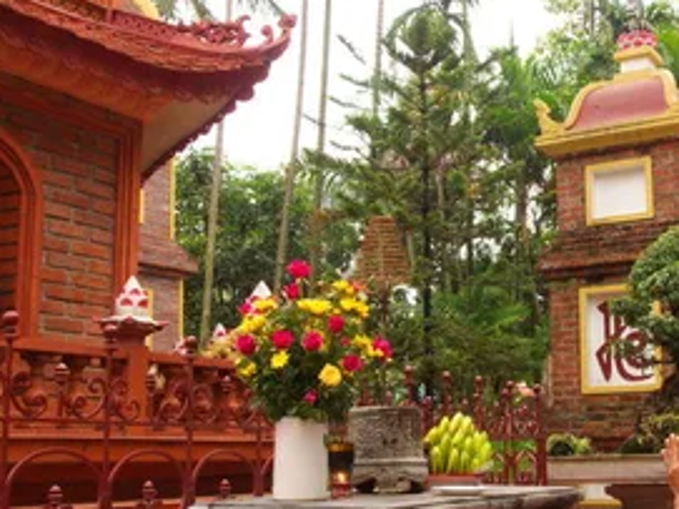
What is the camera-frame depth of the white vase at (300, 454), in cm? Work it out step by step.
Opposite edges: (300, 419), (301, 500)
Actual span parallel to the image plane ≈ 26.8 cm
Span in the image = sqrt((301 - 300)^2 + (500 - 419)^2) = 81 px
Focal length ≈ 1050 px
Distance = focal length * actual span / span in the image = 1050 * 26.8 / 81 = 347.4 cm
